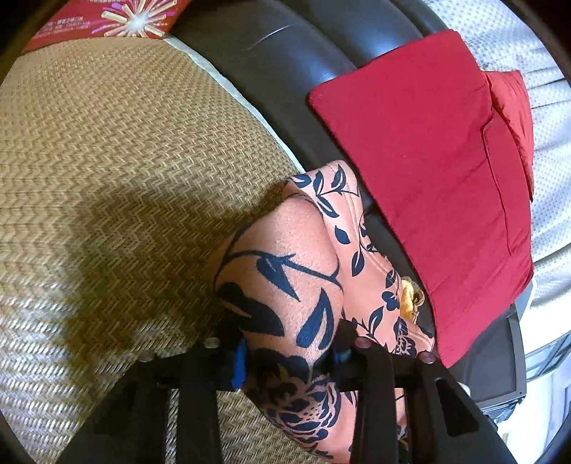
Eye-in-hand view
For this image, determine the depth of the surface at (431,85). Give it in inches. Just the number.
9.8
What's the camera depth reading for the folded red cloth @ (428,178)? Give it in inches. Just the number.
11.8
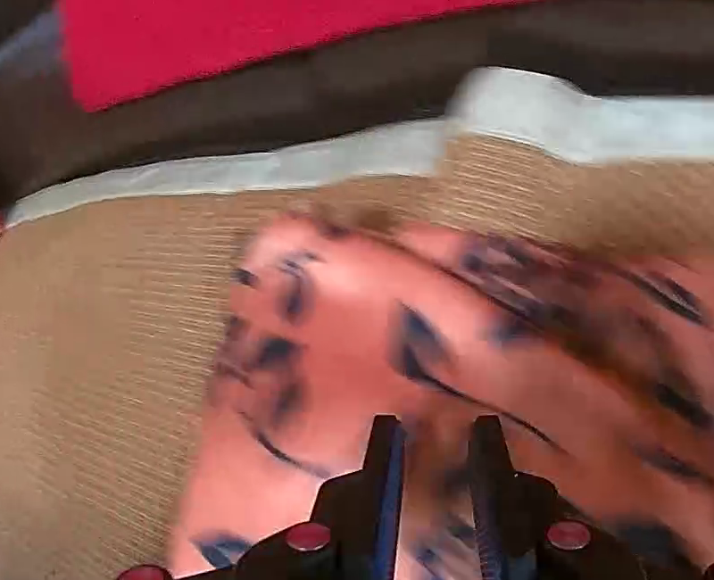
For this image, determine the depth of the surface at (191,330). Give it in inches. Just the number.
11.1
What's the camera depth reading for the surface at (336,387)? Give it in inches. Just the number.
6.4
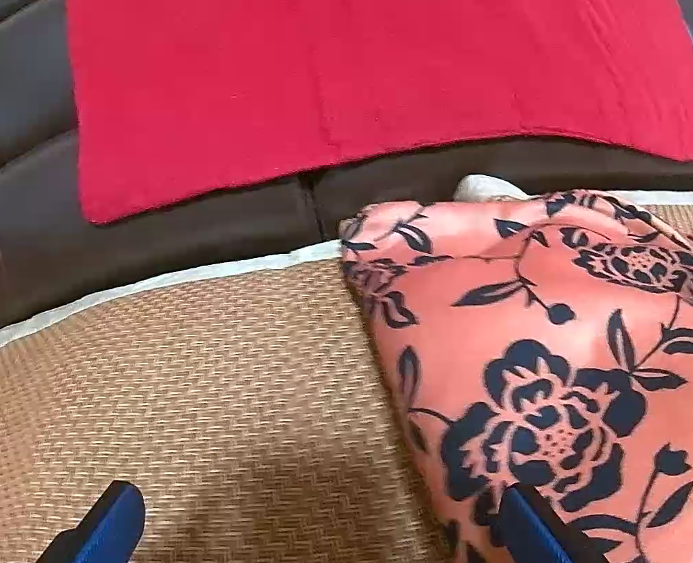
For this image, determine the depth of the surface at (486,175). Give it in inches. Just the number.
14.4
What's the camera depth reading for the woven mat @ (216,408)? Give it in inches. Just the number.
8.3
